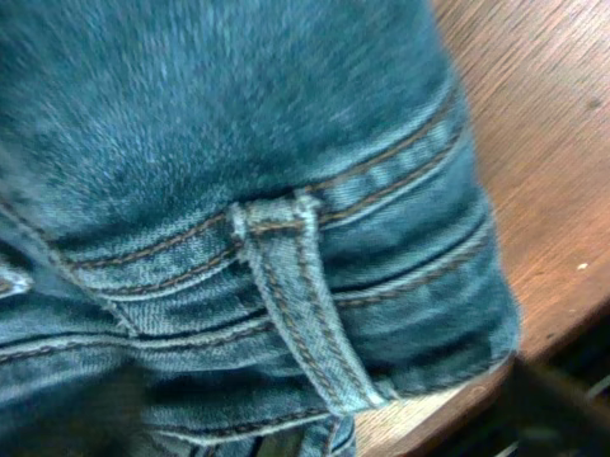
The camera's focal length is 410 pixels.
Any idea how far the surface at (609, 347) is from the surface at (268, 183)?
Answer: Estimated: 0.169 m.
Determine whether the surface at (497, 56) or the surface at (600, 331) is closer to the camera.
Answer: The surface at (497, 56) is nearer the lens.
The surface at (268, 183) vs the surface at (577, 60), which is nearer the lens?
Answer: The surface at (268, 183) is closer.
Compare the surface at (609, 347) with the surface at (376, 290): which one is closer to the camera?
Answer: the surface at (376, 290)
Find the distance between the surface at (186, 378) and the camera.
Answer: Depth: 0.099 m.
